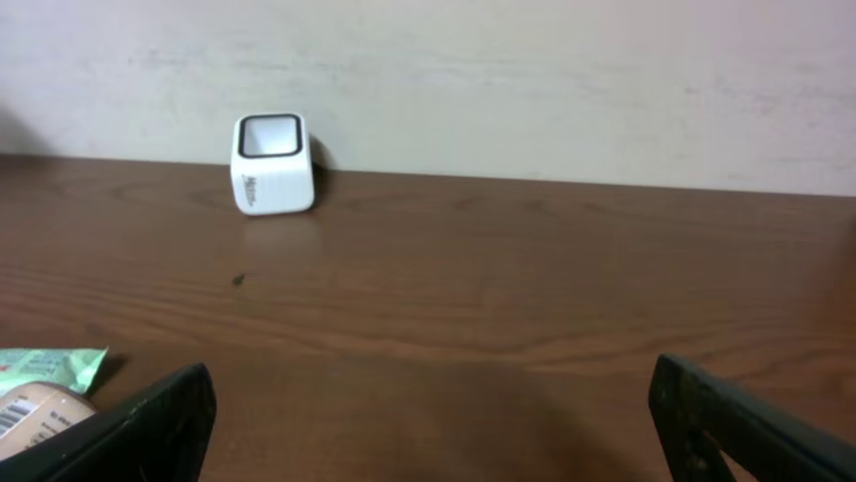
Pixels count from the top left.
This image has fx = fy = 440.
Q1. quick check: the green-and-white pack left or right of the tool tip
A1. Should be left.

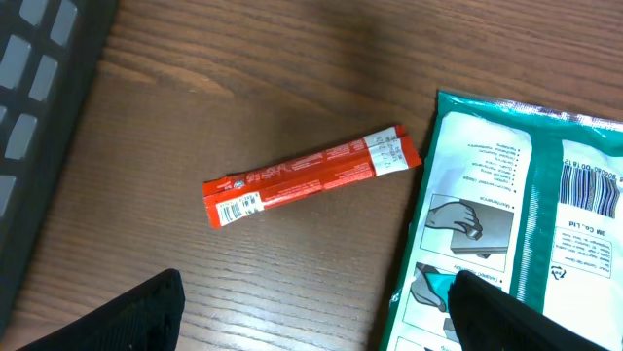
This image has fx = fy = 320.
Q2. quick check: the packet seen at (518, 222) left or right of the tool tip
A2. Should be right.

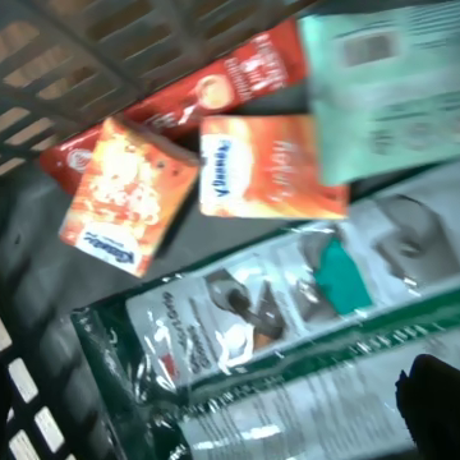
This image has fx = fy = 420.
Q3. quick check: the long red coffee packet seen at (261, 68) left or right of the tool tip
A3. Should be right.

